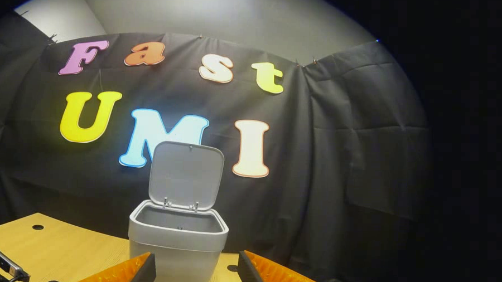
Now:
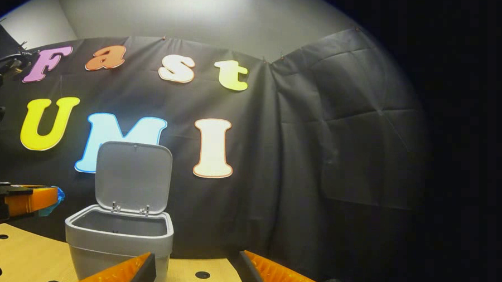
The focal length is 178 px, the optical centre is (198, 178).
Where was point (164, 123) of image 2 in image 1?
[206, 122]
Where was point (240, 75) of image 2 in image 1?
[275, 78]
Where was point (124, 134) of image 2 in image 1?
[167, 131]
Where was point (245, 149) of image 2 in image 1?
[280, 151]
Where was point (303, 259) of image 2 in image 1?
[323, 259]
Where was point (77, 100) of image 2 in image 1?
[119, 94]
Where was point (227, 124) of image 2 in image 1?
[265, 126]
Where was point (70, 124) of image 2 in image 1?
[113, 118]
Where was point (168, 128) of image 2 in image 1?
[209, 127]
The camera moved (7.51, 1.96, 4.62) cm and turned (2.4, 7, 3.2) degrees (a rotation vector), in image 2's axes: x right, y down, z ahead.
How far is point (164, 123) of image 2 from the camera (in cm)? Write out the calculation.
In image 1: (206, 122)
Lens distortion: too large to triangulate
Estimated depth ~ 71.0 cm
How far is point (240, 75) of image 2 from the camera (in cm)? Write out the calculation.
In image 1: (275, 78)
Lens distortion: too large to triangulate
Estimated depth ~ 82.5 cm
